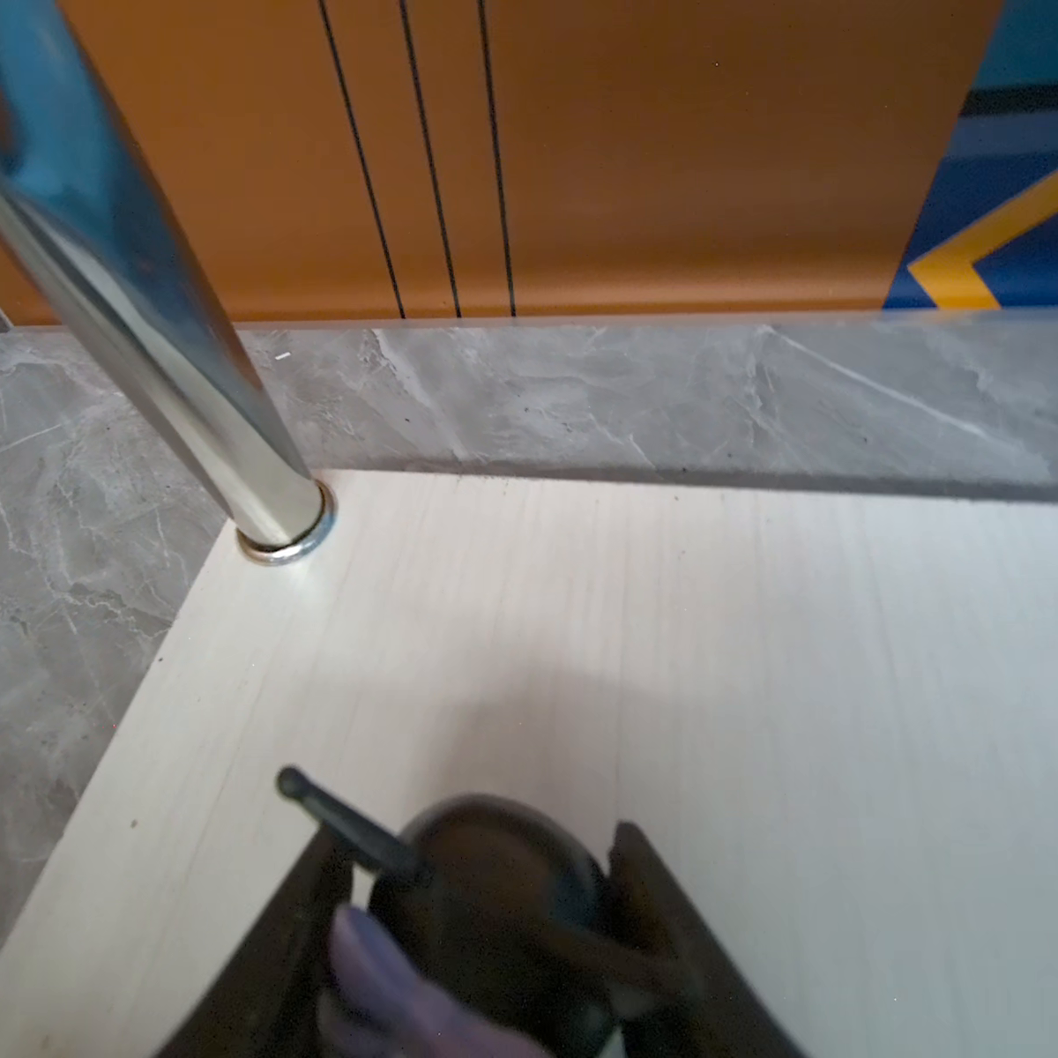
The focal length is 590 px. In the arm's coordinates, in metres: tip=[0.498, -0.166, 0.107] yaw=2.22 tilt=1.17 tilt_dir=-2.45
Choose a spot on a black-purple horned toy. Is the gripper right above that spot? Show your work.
Black-purple horned toy: at (496, 879)
Spot straight below the gripper: (482, 854)
Offset right in the picture ≈ 0.004 m
Offset up in the picture ≈ -0.008 m
Picture right, in the arm's axes = (cos(yaw), sin(yaw)) = (cos(2.22), sin(2.22)) = (-0.605, 0.797)
Picture up, in the arm's axes = (-sin(yaw), cos(yaw)) = (-0.797, -0.605)
Move = offset right * picture right + offset up * picture up = 0.004 * (-0.605, 0.797) + (-0.008) * (-0.797, -0.605) = (0.004, 0.008) m
New position = tip + move = (0.498, -0.166) + (0.004, 0.008) = (0.502, -0.158) m
Length of the move = sqrt(0.004^2 + 0.008^2) = 0.009 m
Lined up (within 0.02 m)? 0.009 < 0.02, so yes
